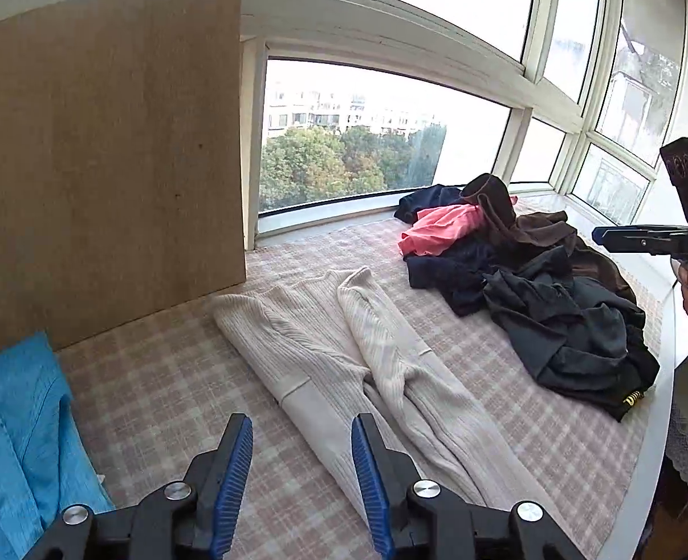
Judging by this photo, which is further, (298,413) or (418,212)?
(418,212)

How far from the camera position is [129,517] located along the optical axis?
5.5 cm

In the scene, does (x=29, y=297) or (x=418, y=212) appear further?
(x=418, y=212)

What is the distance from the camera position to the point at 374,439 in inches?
3.70

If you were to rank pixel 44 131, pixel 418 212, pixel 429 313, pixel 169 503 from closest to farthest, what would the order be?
pixel 169 503, pixel 44 131, pixel 429 313, pixel 418 212

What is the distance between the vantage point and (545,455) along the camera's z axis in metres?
0.334

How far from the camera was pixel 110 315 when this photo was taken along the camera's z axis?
35.9cm

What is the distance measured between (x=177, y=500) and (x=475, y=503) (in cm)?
29.3

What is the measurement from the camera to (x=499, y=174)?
984 millimetres

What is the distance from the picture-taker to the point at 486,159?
36.99 inches

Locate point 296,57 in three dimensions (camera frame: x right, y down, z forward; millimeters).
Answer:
(-56, -323, 429)

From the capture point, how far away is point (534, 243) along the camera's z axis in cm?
59.9

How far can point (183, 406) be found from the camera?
29.7 cm

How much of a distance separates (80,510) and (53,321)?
0.388 m

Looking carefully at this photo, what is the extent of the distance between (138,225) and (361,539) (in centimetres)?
39.6

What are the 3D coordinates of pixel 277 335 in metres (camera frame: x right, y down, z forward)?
(-0.073, 0.061, 0.381)

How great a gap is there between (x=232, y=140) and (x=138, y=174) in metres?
0.116
